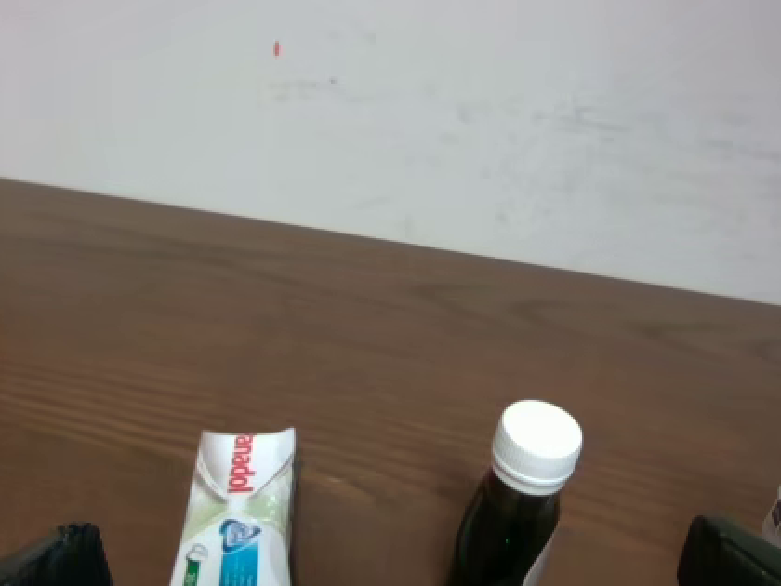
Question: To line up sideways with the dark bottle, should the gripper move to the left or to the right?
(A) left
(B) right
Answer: B

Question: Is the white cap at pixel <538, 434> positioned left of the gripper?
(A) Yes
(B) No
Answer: B

